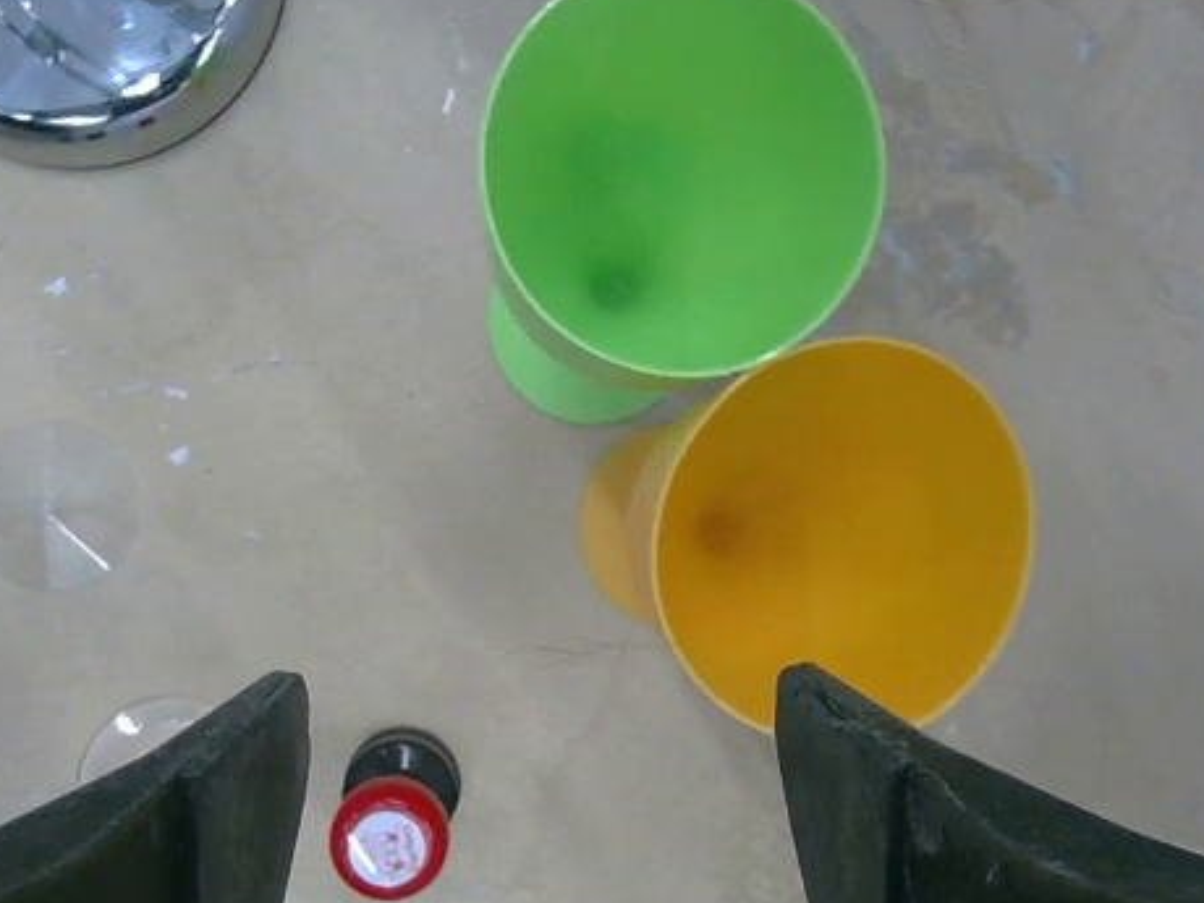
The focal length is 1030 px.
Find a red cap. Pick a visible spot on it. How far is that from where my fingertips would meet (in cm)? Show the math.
Where the fingertips would meet: at (535, 672), depth ≈ 15.0 cm
Red cap: at (388, 838), depth ≈ 30.0 cm
Ahead = object depth - fingertip depth = 30.0 - 15.0 = 15.0 cm
Right of the fingertips ≈ -4.4 cm
Down from the fingertips ≈ 6.5 cm
Straight-line distance = √(ahead² + right² + down²) = √(15.0² + (-4.4)² + 6.5²) = 16.9 cm
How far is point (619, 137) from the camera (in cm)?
25.1
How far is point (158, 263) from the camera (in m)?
0.359
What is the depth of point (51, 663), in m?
0.364
